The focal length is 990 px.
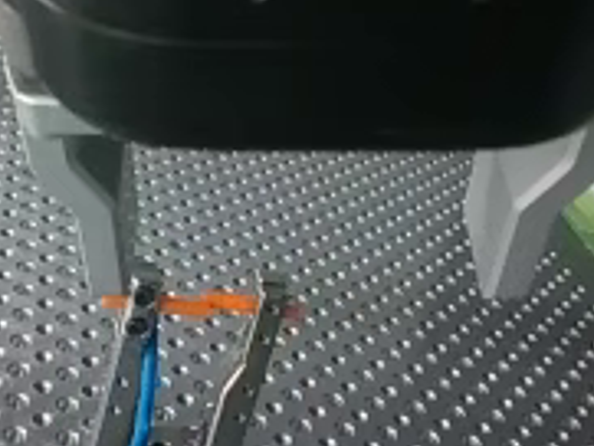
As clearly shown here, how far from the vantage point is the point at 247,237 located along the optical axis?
1.849 ft

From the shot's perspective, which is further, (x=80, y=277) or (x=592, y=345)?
(x=592, y=345)

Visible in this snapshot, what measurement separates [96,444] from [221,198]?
40.6 centimetres

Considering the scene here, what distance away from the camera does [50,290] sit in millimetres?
464

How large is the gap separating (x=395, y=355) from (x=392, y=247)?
11.5 centimetres

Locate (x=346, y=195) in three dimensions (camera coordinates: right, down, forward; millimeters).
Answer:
(32, -18, 651)

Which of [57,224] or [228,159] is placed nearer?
[57,224]

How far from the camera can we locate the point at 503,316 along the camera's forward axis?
56.1 centimetres

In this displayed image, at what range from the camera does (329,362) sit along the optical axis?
475 mm

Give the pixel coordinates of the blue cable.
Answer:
(139, 444)

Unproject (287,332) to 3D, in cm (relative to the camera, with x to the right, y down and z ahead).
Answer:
(-0.5, 5.4, 49.1)

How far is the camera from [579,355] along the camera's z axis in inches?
21.52

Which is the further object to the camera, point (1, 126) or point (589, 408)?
point (1, 126)

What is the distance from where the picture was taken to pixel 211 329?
472mm

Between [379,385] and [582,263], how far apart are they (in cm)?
23.8

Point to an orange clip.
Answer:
[188,303]

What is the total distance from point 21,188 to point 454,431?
264 mm

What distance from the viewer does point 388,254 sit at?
59.1cm

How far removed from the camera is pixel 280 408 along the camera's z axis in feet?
1.428
